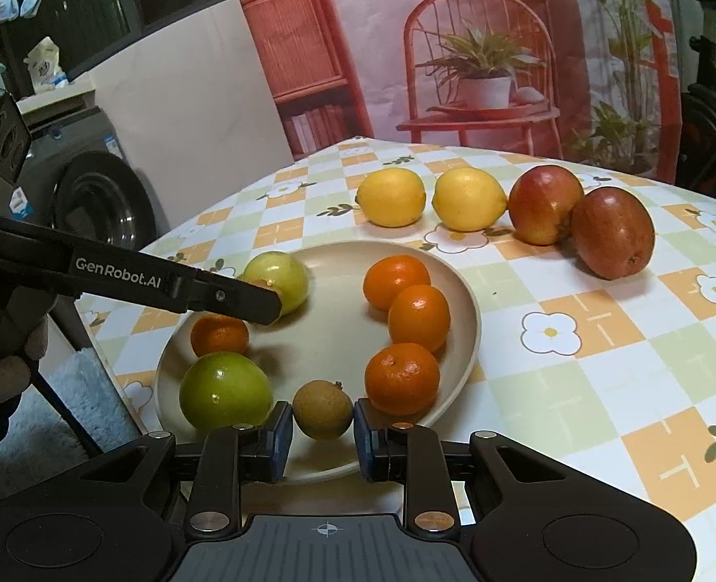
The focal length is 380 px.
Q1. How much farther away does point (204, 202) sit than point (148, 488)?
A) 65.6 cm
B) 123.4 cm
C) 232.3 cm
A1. B

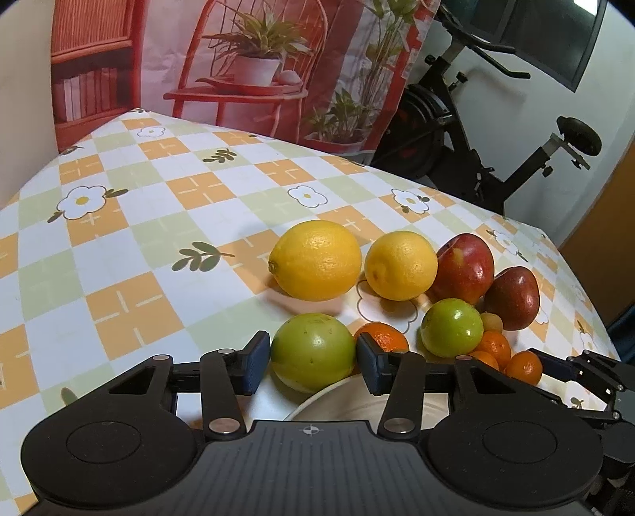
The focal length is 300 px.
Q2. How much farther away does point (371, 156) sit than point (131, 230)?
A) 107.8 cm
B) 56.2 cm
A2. A

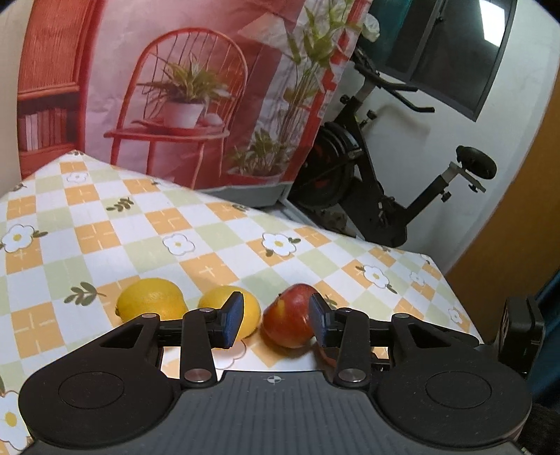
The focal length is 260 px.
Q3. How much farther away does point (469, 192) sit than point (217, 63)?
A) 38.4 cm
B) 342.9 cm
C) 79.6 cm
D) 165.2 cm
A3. A

